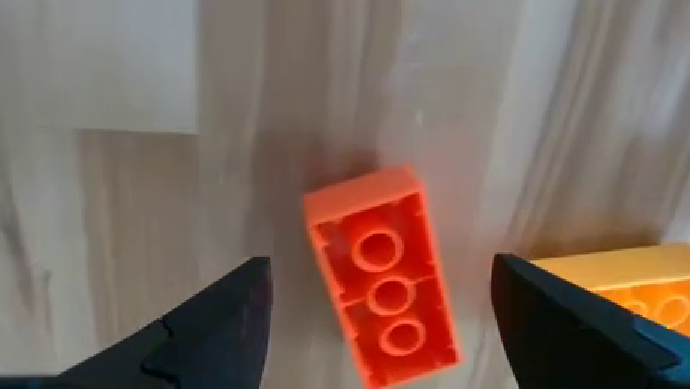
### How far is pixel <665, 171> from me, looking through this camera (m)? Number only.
0.17

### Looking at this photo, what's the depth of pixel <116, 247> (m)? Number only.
0.15

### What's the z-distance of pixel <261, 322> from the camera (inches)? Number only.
4

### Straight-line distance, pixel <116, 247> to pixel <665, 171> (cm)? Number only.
19

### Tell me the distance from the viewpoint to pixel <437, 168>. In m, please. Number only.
0.16

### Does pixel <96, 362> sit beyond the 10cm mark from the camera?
no

